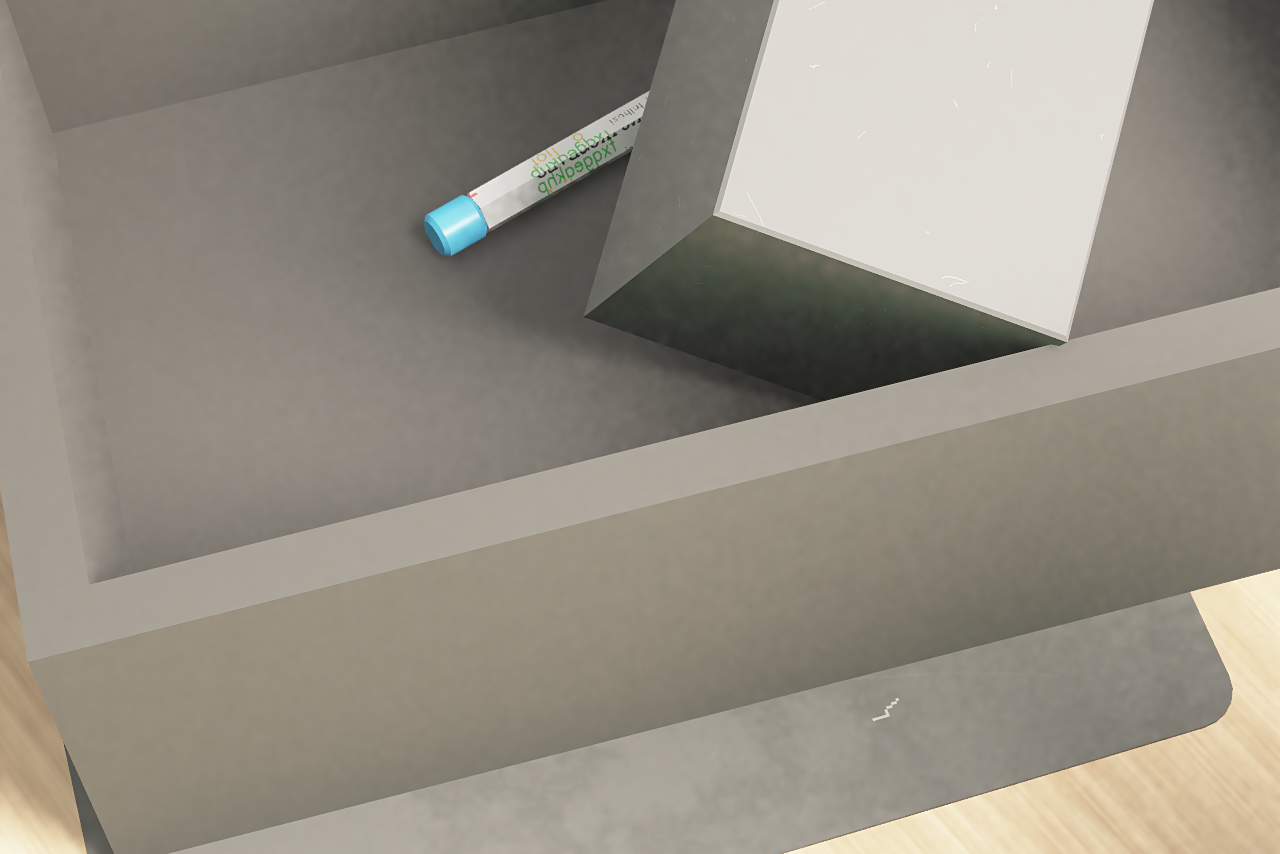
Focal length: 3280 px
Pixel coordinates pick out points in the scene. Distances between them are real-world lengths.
Report the point-to-point distance between the spot at (343,634) and the spot at (1135,473). Answer: distance from the spot at (343,634) to the spot at (1135,473) is roughly 14.9 centimetres
Which is more close to camera, the spot at (1135,473) or the spot at (1214,63)? Answer: Checking the spot at (1135,473) against the spot at (1214,63), the one with less depth is the spot at (1135,473).
From where this photo was taken, how far away is the spot at (343,634)? Answer: The camera sees the spot at (343,634) at a depth of 58.5 centimetres.
The spot at (1217,521): more than 80 centimetres from the lens or not? Answer: no
How far are the spot at (688,355) and the spot at (1217,521) from each other? Answer: The segment joining the spot at (688,355) and the spot at (1217,521) has a length of 12.1 centimetres.
what depth is the spot at (0,597) at Answer: Seen from the camera, the spot at (0,597) lies at a depth of 66.9 centimetres.
If I'm looking through this camera, how far away is the spot at (51,45)? Answer: In this image, the depth of the spot at (51,45) is roughly 71.5 centimetres.
Distance from the spot at (51,45) to the spot at (1214,63)? Answer: As the crow flies, the spot at (1214,63) to the spot at (51,45) is 25.5 centimetres.
